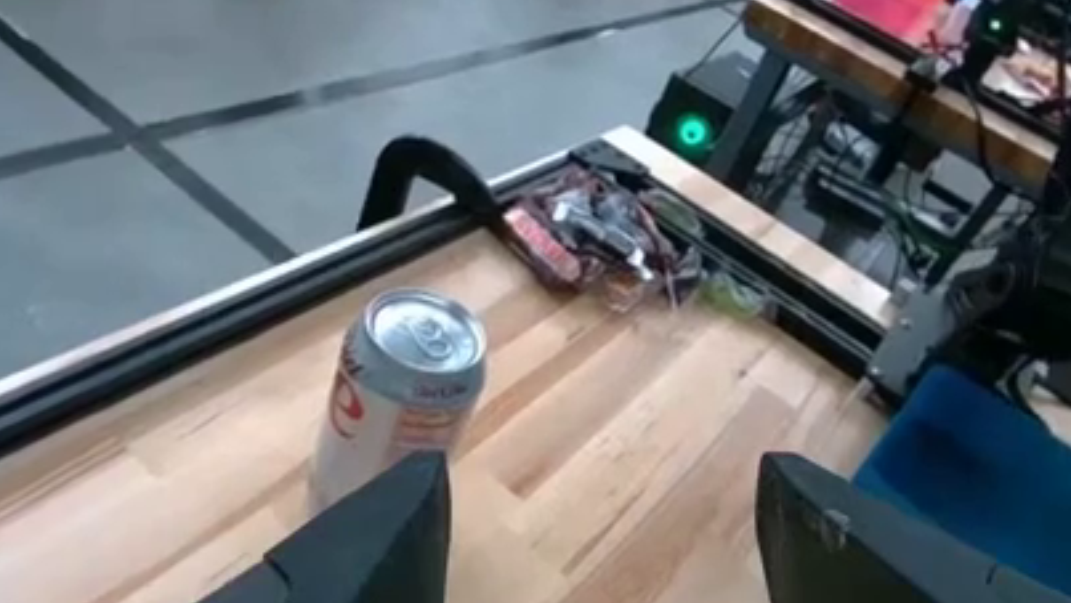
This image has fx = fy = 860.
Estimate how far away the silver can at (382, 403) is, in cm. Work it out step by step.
True size ≈ 6.0 cm
Opposite edges: (332, 390), (463, 424)
Size in pixels = √((463 − 332)² + (424 − 390)²) = 135 px
Depth = focal length × true size / size in pixels = 860 × 6.0 / 135 = 38.2 cm
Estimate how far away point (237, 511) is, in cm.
42.4
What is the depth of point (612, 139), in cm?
89.8
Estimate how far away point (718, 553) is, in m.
0.513
